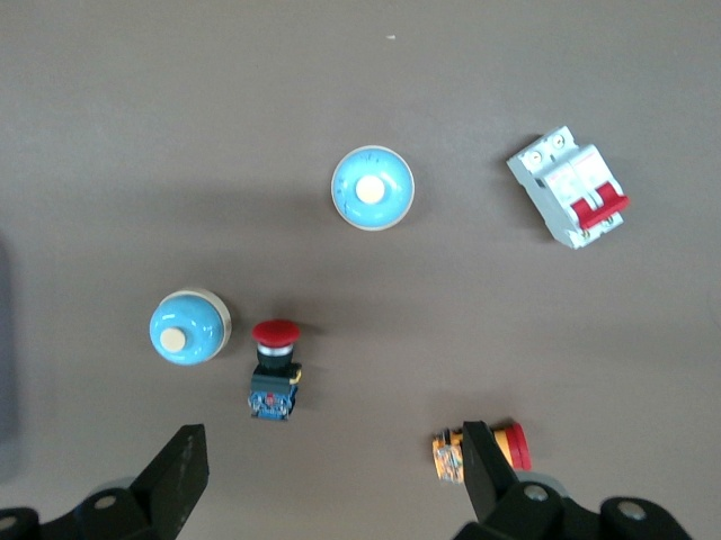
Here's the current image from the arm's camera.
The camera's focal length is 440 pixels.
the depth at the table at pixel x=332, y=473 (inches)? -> 16 inches
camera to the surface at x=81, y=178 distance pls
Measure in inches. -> 14 inches
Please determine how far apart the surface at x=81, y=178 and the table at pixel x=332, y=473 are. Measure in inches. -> 13 inches
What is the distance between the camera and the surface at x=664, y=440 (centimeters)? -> 37 centimeters
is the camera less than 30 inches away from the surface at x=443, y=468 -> Yes
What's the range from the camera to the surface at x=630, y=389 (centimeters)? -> 36 centimeters
